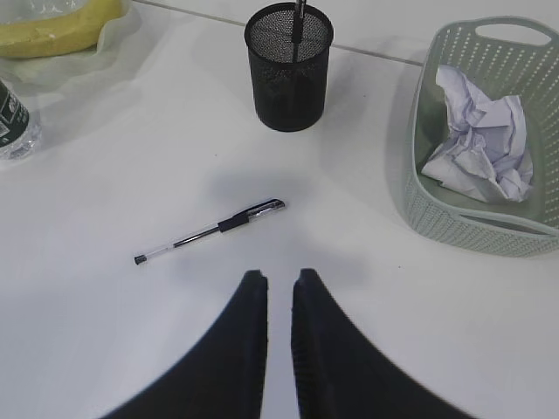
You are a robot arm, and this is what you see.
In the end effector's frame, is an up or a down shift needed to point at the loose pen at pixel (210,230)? It's down.
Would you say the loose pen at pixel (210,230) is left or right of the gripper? It's left for the loose pen at pixel (210,230).
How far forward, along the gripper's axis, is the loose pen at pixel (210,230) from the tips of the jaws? Still 267 mm.
